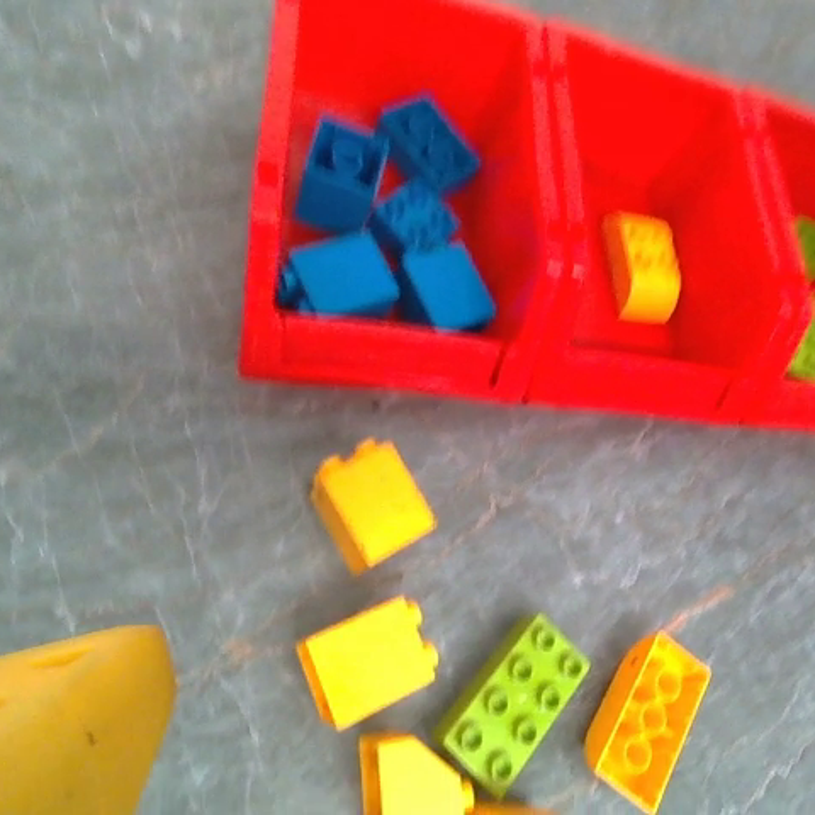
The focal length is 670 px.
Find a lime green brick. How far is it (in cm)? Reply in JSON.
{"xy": [498, 722], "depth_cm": 25.8}
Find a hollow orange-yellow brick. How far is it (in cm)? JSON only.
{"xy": [637, 734], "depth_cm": 27.6}
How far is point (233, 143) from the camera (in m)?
0.321
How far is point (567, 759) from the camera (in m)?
0.282
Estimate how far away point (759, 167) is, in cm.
33.9
